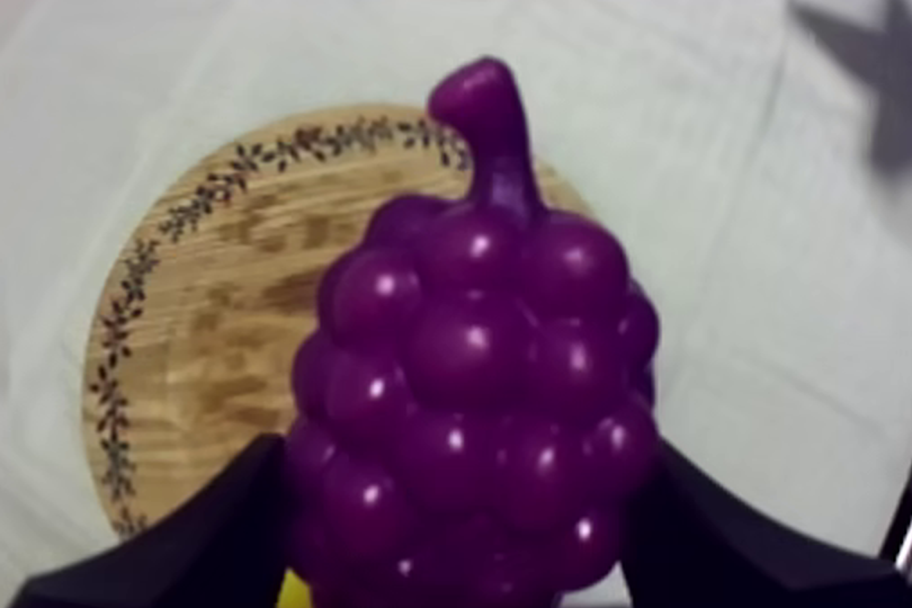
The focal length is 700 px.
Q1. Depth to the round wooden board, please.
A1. Roughly 399 mm.

